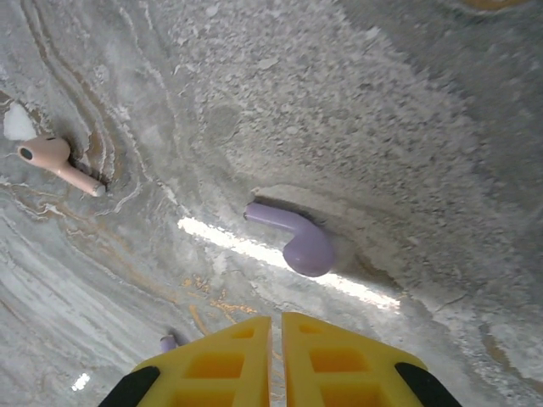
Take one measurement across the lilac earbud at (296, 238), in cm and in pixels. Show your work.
Real size ≈ 2.9 cm
Opposite edges: (267, 205), (327, 272)
Apparent size = √((327 - 267)² + (272 - 205)²) = 90 px
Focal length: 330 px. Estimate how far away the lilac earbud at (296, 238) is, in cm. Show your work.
Distance = focal length · real size / apparent size = 330 · 2.9 / 90 = 10.6 cm
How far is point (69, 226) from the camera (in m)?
0.148
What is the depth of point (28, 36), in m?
0.124
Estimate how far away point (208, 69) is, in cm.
10.3
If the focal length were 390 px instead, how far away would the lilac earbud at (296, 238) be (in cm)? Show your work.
Distance = focal length · real size / apparent size = 390 · 2.9 / 90 = 12.6 cm
